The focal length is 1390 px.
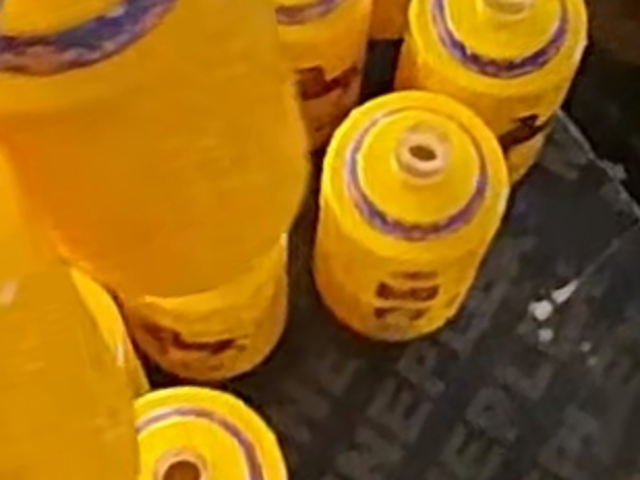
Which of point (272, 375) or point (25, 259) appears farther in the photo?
point (272, 375)

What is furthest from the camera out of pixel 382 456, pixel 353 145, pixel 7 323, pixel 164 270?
pixel 382 456

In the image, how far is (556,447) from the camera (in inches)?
30.30

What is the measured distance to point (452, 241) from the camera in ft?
2.101

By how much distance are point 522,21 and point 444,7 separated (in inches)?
1.71

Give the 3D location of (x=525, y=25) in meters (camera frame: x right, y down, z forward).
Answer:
(0.098, -0.102, 0.659)

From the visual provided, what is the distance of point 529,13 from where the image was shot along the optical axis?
655mm

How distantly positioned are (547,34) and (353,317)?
7.25 inches

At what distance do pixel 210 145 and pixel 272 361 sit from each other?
439mm

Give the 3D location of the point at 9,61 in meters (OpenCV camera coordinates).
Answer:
(-0.069, -0.040, 0.307)

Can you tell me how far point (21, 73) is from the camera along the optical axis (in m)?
0.309

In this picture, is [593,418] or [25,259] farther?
[593,418]

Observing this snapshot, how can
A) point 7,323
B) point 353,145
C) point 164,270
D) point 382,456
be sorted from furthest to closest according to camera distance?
1. point 382,456
2. point 353,145
3. point 164,270
4. point 7,323

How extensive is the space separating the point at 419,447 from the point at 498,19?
0.248m

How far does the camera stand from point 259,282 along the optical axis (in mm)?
634

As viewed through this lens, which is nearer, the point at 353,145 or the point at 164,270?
the point at 164,270

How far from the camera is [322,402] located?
77.7 cm

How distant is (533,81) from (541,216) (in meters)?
0.163

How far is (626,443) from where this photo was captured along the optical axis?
2.529ft

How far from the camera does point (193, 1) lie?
1.031 ft

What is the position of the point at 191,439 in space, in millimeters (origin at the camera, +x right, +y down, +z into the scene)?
(-55, 85, 596)

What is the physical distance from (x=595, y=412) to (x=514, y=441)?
0.162ft

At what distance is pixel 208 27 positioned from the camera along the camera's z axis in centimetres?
31.6
